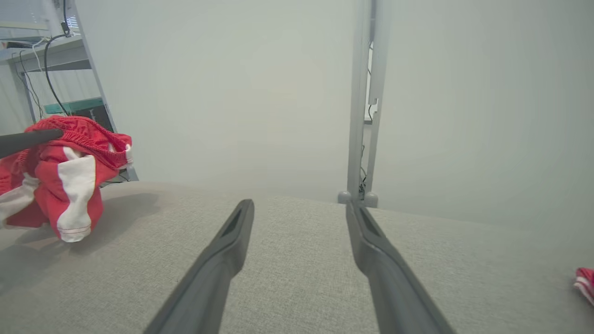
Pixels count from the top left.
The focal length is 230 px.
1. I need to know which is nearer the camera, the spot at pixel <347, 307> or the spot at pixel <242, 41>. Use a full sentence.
Checking the spot at pixel <347, 307> against the spot at pixel <242, 41>, the one with less depth is the spot at pixel <347, 307>.
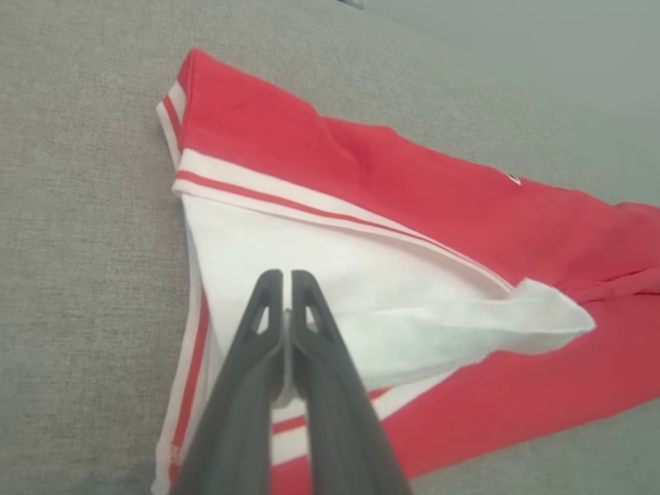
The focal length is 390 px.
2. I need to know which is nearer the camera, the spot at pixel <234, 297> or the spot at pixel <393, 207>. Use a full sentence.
Checking the spot at pixel <234, 297> against the spot at pixel <393, 207>, the one with less depth is the spot at pixel <234, 297>.
